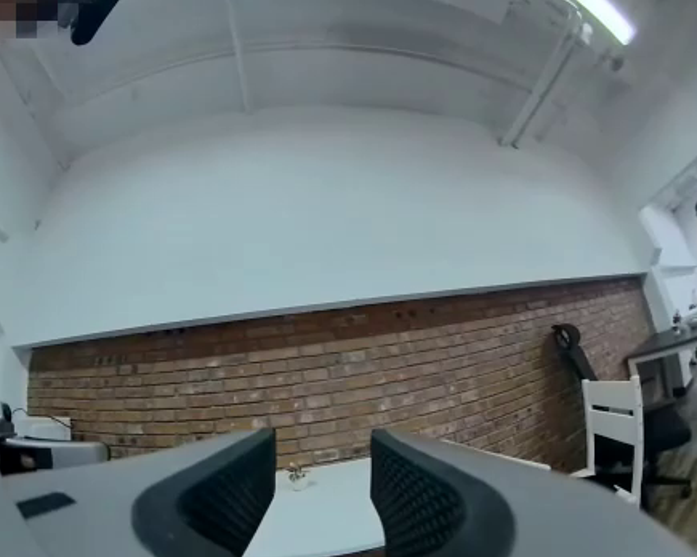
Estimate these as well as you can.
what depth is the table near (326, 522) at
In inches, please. Maybe 15.8 in.
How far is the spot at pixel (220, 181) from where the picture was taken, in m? Estimated at 1.281 m.
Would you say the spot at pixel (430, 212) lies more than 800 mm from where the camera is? Yes.
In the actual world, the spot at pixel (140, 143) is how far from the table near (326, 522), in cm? roughly 253.0 cm
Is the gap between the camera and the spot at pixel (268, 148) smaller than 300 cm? Yes.
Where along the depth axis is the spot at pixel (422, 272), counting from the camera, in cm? The spot at pixel (422, 272) sits about 116.0 cm away.
